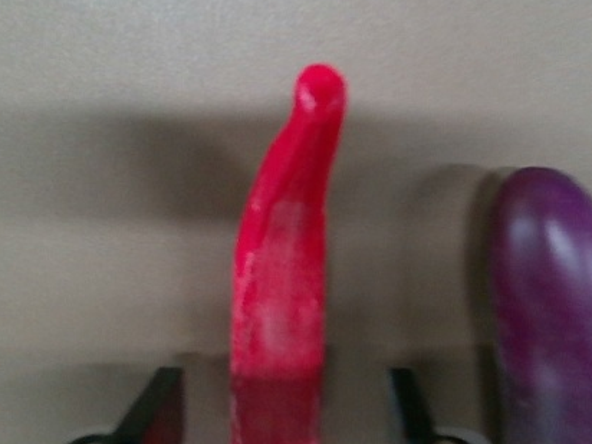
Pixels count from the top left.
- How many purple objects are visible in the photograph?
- There is one purple object visible.
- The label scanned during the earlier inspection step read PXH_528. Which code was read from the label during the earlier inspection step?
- The code read from the label was PXH_528.
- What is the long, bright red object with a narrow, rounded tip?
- A red chili pepper.
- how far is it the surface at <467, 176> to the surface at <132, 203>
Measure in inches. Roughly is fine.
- 4 in
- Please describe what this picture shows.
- The picture shows a red chili pepper and part of a purple, eggplant-like object on a plain greyish-beige surface, with dark gripper fingers at the lower edge.
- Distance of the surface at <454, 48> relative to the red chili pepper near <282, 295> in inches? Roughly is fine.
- 3 in
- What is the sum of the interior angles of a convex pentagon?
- The interior angles of a convex pentagon sum to 540 degrees.
